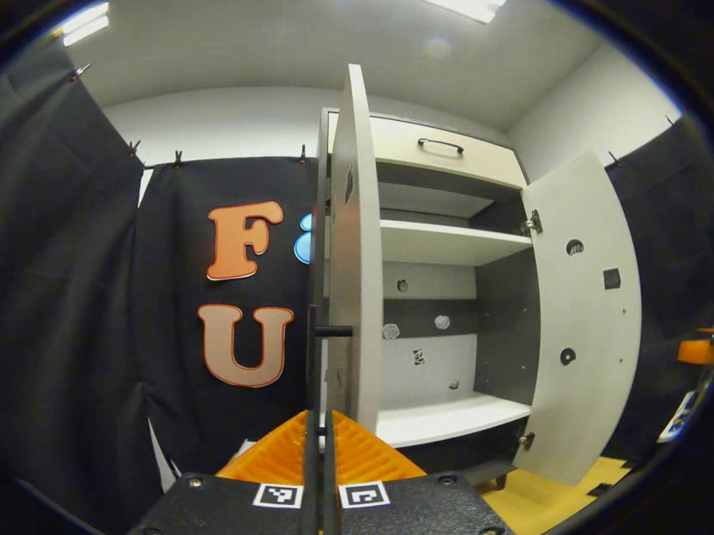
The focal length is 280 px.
Relative to the camera, point (514, 111) sits at a depth of 88 cm.
The direct distance between point (235, 418) and point (409, 127) works out to 51 cm.
The depth of point (235, 418) is 34 cm.
Measured in 3D, the distance from point (499, 343) to point (207, 245) is 45 cm.
